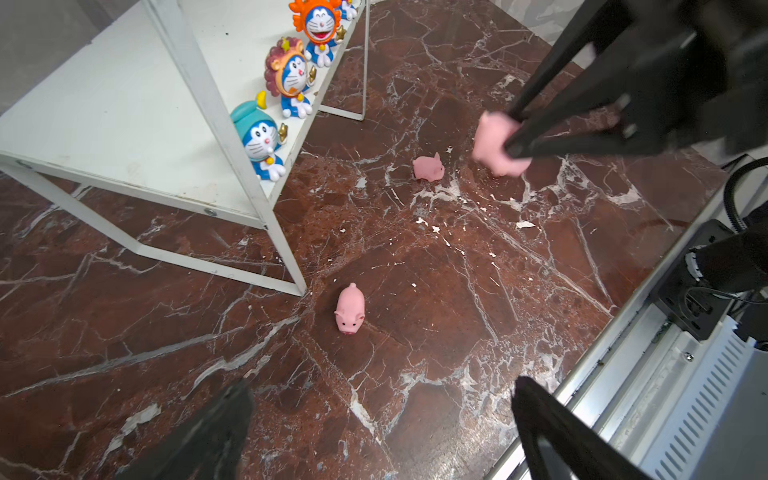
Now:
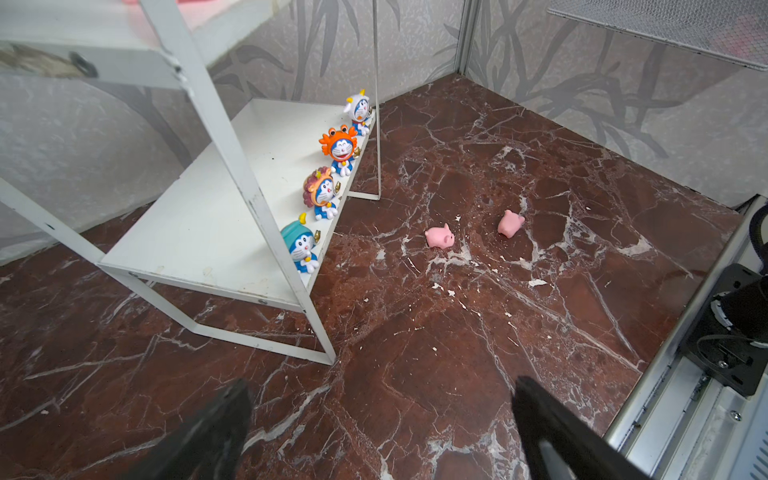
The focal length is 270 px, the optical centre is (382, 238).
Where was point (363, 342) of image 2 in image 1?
[338, 274]
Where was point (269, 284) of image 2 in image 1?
[218, 190]
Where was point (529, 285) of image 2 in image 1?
[517, 226]
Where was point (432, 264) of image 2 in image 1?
[418, 197]
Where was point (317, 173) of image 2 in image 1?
[284, 43]
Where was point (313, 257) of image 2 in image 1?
[278, 161]
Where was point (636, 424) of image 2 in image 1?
[600, 362]
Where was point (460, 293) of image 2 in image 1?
[445, 230]
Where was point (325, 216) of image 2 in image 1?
[296, 114]
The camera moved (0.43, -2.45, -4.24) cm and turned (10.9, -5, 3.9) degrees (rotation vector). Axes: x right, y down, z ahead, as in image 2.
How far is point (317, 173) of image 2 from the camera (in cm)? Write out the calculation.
In image 1: (284, 43)
Lens distortion: small, but non-square pixels can throw off triangulation
Depth ~ 24.0 cm
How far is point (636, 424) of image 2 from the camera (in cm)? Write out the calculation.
In image 1: (600, 362)
Lens distortion: small, but non-square pixels can throw off triangulation
Depth ~ 30.9 cm
